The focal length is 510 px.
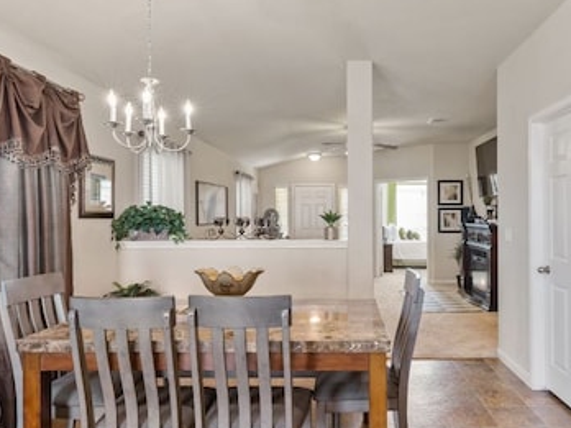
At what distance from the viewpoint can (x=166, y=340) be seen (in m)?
2.08

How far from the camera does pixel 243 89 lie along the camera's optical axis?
16.0ft

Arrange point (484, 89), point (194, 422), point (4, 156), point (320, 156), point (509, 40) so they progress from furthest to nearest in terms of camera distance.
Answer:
1. point (320, 156)
2. point (484, 89)
3. point (509, 40)
4. point (4, 156)
5. point (194, 422)

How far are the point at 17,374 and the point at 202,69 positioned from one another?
2.64m

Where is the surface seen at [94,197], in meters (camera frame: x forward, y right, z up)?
(4.30, -1.51, 0.13)

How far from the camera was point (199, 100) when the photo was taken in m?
5.23

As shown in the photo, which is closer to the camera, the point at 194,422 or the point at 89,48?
the point at 194,422

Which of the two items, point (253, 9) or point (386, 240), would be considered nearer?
point (253, 9)

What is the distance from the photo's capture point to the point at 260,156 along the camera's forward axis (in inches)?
364

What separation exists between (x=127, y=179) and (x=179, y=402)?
3101mm

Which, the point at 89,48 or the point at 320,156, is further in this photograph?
the point at 320,156

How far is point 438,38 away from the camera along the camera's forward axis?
139 inches

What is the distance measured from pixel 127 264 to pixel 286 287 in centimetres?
134

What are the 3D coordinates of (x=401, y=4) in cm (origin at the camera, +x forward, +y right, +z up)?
(297, 70, 125)

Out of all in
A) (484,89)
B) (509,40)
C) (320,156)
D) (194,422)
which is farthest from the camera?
(320,156)

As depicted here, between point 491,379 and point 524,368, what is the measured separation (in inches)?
10.4

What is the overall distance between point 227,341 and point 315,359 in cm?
38

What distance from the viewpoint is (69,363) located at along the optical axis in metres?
2.30

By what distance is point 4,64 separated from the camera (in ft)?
9.60

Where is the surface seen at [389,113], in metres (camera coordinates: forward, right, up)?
(6.17, 1.31, 1.24)

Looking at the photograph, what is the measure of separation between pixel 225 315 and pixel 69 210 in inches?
81.4

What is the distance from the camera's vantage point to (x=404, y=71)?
14.2 feet

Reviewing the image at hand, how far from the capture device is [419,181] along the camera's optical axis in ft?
30.8
